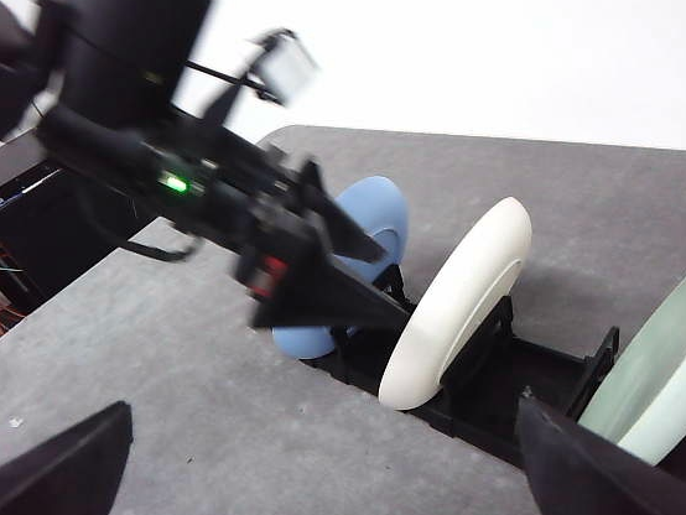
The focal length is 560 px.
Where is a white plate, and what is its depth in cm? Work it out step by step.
Location: (483, 266)
Edge pixels: (385, 405), (525, 209)
Size in the image = √((525 - 385)² + (405 - 209)²) = 241 px
True size ≈ 17.9 cm
Depth = focal length × true size / size in the image = 560 × 17.9 / 241 = 41.6 cm
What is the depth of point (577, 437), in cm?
10.1
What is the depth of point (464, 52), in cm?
79.2
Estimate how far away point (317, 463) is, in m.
0.51
